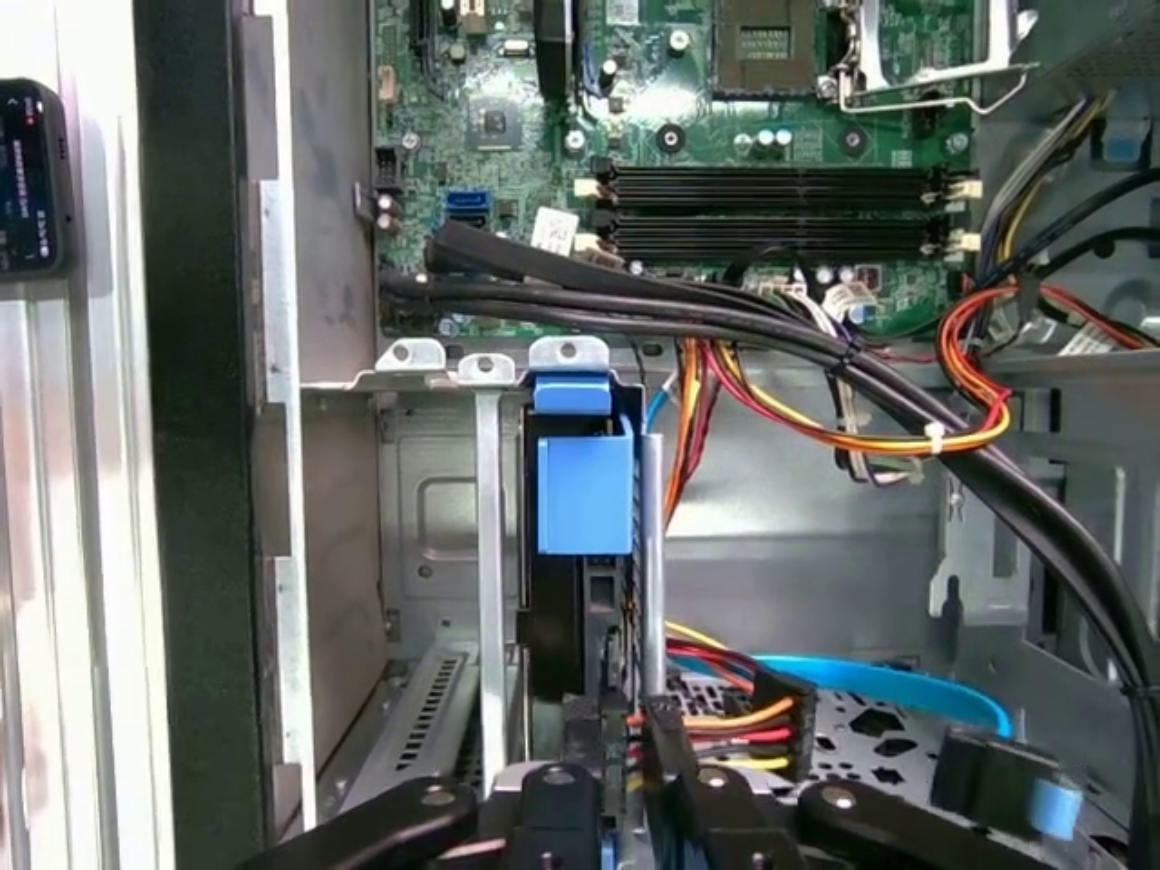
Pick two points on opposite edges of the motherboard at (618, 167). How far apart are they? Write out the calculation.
Physical span ≈ 24.1 cm
Endpoints: (376, 167), (968, 167)
Span in pixels = 968 - 376 = 592 px
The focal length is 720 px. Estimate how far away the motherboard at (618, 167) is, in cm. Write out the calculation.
Depth = focal length · physical span / span in pixels = 720 · 24.1 / 592 = 29.3 cm
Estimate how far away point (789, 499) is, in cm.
32.0
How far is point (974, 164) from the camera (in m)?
0.298
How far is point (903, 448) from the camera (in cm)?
21.6
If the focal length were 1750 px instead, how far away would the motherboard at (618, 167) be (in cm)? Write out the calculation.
Depth = focal length · physical span / span in pixels = 1750 · 24.1 / 592 = 71.2 cm
